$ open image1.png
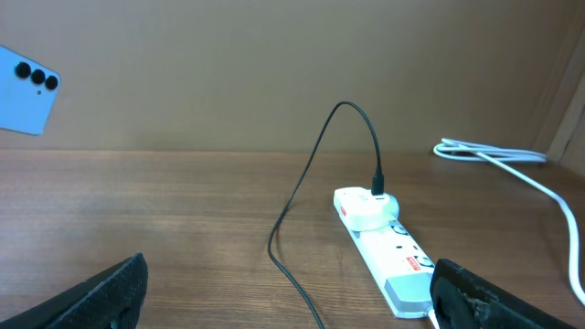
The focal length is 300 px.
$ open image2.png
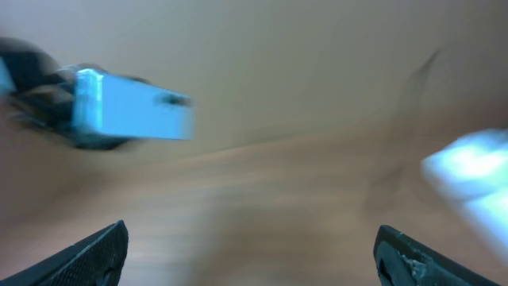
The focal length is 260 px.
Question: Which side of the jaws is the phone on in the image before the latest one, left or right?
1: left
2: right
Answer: 1

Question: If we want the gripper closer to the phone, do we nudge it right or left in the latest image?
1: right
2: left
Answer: 2

